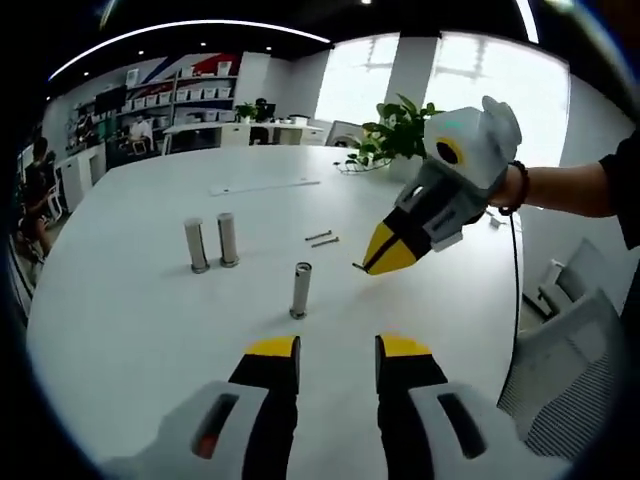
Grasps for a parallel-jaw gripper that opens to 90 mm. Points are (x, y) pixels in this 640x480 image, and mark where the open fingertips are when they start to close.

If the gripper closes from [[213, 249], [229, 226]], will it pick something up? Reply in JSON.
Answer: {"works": false, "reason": "slips"}

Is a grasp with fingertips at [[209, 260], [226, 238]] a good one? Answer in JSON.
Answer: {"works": false, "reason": "misses"}

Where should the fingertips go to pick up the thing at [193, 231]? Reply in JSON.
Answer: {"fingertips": [[180, 248], [214, 240]]}

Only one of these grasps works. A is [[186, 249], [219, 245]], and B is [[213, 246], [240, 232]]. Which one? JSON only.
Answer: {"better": "B", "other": "finger_hits_object"}

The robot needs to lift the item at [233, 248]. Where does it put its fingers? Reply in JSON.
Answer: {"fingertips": [[211, 241], [243, 237]]}

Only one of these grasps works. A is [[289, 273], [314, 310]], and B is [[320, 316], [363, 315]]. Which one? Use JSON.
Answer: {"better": "A", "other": "misses"}

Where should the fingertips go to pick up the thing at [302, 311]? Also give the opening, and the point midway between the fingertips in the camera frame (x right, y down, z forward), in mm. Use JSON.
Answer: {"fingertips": [[282, 288], [319, 293]], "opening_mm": 35, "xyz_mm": [-30, 44, 193]}

